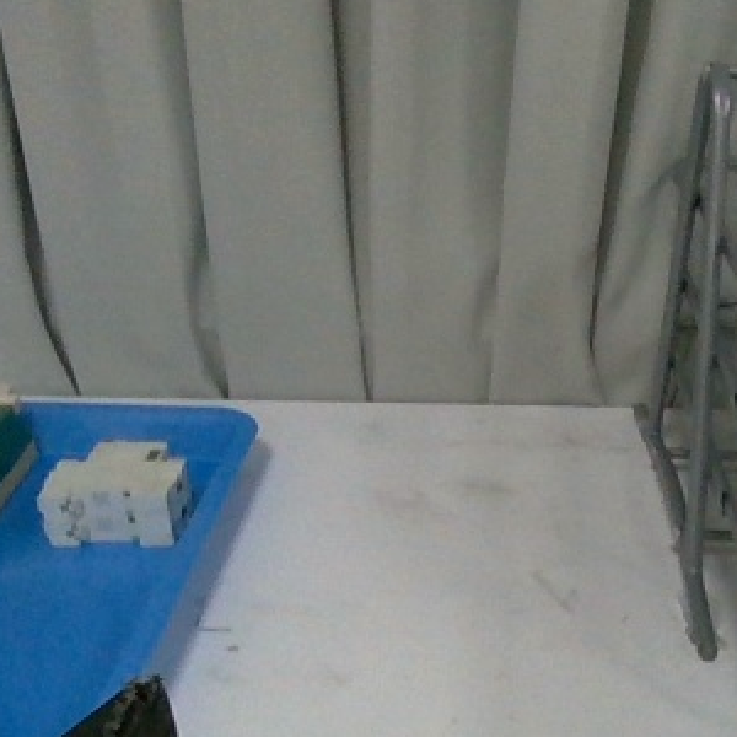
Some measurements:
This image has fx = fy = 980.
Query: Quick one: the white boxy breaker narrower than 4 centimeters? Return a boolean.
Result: false
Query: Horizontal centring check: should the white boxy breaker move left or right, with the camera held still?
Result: right
